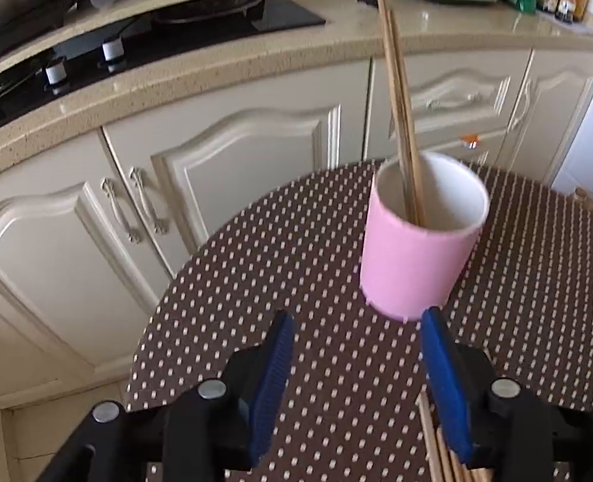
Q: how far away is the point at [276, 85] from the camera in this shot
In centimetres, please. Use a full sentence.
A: The point at [276, 85] lies at roughly 47.6 cm from the camera.
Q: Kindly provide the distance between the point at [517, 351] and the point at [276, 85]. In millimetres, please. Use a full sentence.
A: The real-world distance between the point at [517, 351] and the point at [276, 85] is approximately 435 mm.
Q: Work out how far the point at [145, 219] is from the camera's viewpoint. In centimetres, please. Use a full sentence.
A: Relative to the camera, the point at [145, 219] sits at a depth of 56.5 cm.
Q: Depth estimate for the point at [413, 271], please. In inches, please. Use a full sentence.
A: The distance between the lens and the point at [413, 271] is 9.2 in.
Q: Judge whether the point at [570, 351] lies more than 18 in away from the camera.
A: No.
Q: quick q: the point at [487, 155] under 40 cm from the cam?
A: No.
